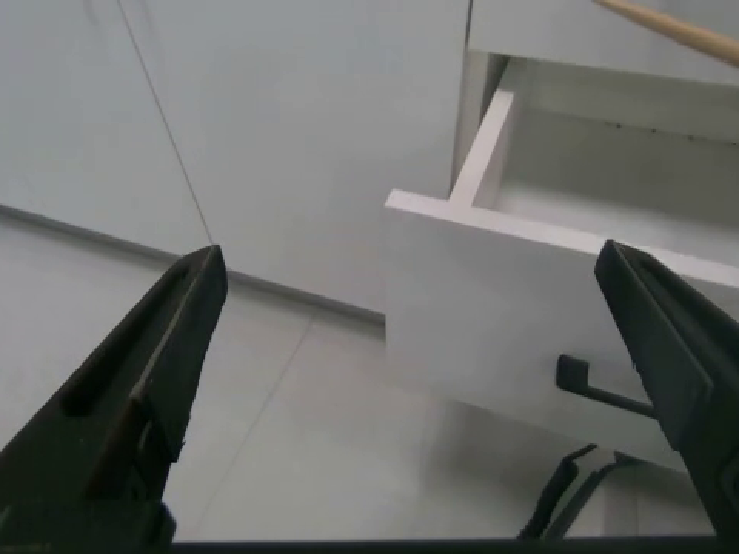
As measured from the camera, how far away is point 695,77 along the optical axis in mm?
393

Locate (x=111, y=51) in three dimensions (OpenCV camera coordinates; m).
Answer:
(-0.297, -0.259, 0.590)

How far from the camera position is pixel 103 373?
0.285 ft

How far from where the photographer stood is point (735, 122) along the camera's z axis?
0.59m

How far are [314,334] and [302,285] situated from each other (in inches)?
4.37

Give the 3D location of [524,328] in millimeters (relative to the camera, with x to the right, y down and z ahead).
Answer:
(101, 34, 338)

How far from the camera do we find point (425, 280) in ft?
1.11

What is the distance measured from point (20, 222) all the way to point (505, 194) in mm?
995

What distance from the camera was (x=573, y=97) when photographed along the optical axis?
0.64m

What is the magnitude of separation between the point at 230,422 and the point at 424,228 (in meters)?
0.58

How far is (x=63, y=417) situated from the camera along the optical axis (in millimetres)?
78

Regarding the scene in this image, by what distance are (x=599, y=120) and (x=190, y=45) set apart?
48.9 cm

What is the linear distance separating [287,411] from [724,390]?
74.7 cm

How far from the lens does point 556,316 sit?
319 millimetres

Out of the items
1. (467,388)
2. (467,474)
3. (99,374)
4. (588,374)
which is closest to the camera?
(99,374)

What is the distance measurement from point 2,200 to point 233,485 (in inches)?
27.30

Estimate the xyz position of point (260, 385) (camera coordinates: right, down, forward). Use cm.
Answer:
(-17.5, 17.1, 81.4)

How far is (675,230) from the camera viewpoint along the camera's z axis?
521mm

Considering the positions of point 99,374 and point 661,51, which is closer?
point 99,374

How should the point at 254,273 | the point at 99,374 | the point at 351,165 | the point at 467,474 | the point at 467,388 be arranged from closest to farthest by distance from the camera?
the point at 99,374
the point at 467,388
the point at 351,165
the point at 467,474
the point at 254,273

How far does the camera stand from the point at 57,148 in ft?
2.52

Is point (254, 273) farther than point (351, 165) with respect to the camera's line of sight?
Yes

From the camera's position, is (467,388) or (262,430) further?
(262,430)
